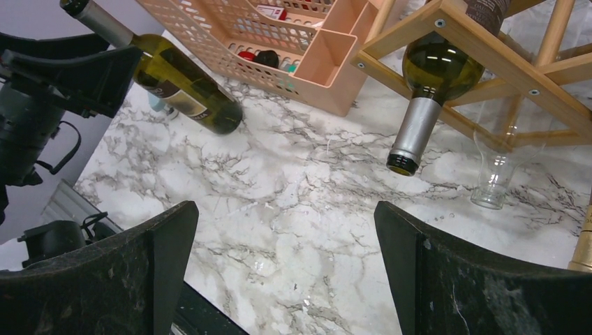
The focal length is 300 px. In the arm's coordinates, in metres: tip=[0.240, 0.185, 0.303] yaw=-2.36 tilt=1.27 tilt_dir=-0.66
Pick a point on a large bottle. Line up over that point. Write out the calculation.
Large bottle: at (167, 75)
Going straight down, the gripper lands at: (377, 256)
Gap right in the picture: about -0.229 m
Gap up in the picture: about 0.230 m
Picture right, in the arm's axes = (cos(yaw), sin(yaw)) = (cos(-2.36), sin(-2.36)) = (-0.710, -0.704)
Picture up, in the arm's axes = (-sin(yaw), cos(yaw)) = (0.704, -0.710)
Move = gap right * picture right + gap up * picture up = -0.229 * (-0.710, -0.704) + 0.230 * (0.704, -0.710) = (0.325, -0.002) m
Target = tip + move = (0.240, 0.185) + (0.325, -0.002) = (0.565, 0.183) m
Length of the move = sqrt(0.325^2 + (-0.002)^2) = 0.325 m
Lined up before the move (within 0.02 m)? 0.325 >= 0.02, so no
